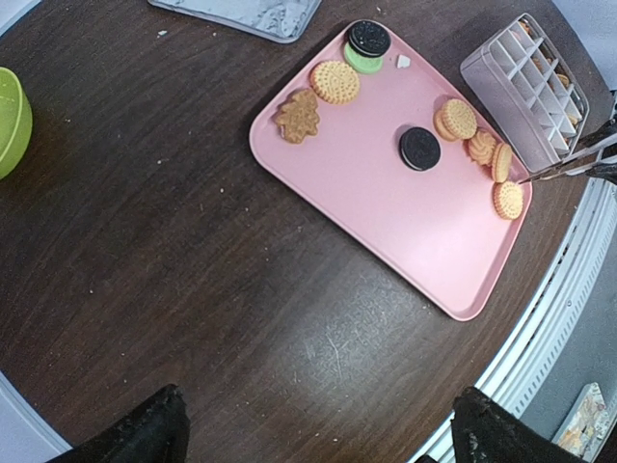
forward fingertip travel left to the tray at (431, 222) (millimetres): 240
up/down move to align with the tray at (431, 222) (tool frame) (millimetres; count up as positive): -28
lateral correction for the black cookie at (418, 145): right
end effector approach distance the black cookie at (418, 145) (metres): 0.260
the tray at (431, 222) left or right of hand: right
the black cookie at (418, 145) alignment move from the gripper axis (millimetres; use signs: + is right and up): 100, 48
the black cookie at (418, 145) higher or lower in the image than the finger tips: higher
